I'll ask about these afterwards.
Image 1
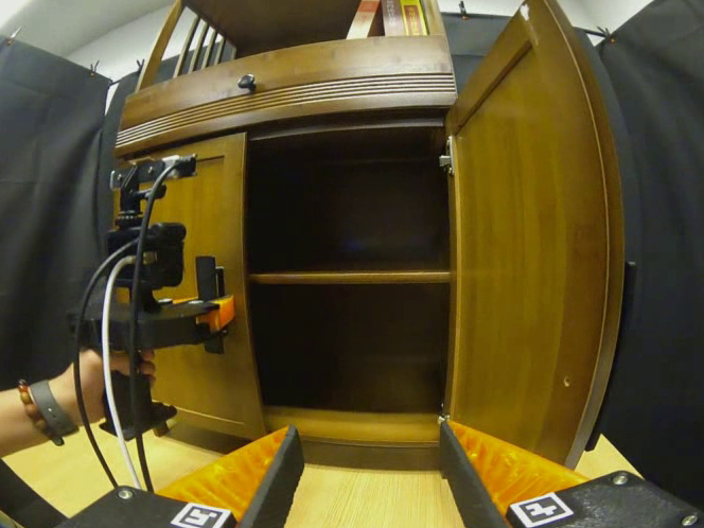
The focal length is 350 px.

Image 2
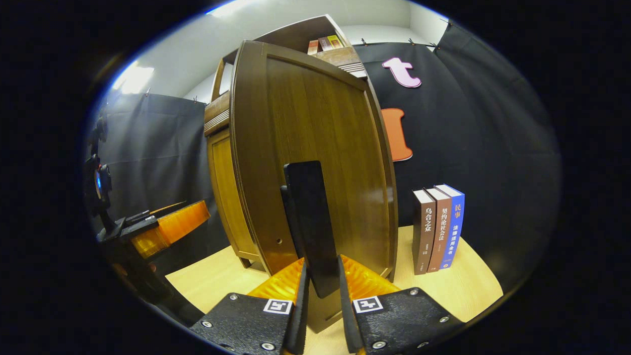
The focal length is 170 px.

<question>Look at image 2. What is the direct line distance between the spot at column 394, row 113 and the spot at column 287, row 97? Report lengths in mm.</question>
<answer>739</answer>
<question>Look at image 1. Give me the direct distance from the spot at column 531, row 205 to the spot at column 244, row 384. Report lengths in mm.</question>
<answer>456</answer>
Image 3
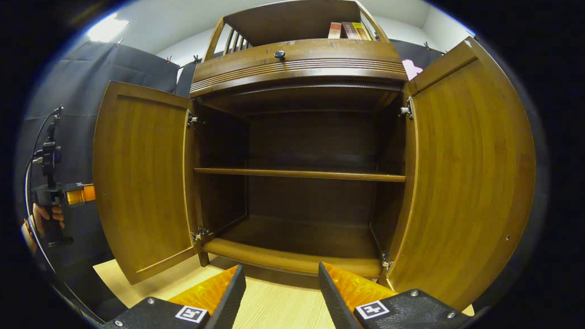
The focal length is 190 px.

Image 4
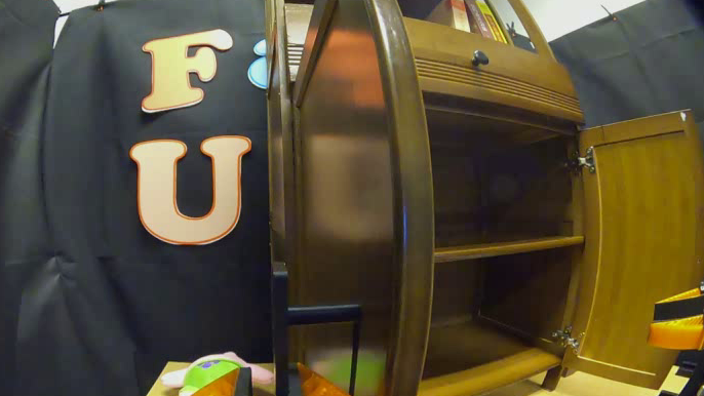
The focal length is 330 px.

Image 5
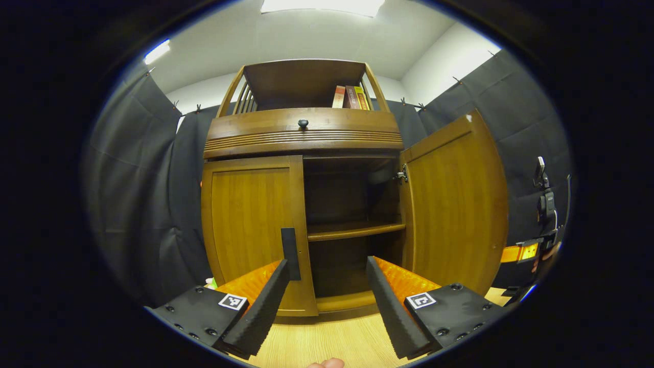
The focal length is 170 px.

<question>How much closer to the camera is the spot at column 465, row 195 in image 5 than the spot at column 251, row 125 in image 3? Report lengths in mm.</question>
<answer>567</answer>
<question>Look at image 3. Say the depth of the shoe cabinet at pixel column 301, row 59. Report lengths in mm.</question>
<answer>347</answer>
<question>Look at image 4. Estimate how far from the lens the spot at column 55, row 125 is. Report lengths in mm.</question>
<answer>629</answer>
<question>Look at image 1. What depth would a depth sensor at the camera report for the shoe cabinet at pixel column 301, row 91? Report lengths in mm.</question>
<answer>396</answer>
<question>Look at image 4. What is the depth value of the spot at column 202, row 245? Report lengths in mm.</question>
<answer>790</answer>
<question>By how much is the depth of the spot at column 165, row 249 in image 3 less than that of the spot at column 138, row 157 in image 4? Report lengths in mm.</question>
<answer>413</answer>
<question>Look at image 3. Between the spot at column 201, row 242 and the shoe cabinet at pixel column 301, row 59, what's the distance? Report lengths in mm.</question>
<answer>638</answer>
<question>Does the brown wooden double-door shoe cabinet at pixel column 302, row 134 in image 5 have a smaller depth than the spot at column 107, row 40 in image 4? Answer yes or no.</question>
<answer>yes</answer>
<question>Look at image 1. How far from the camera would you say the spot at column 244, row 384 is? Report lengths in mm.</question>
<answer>458</answer>
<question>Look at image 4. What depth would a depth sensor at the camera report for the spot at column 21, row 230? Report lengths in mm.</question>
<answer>482</answer>
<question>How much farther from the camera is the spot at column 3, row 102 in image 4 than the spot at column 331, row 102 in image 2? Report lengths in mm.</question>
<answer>217</answer>
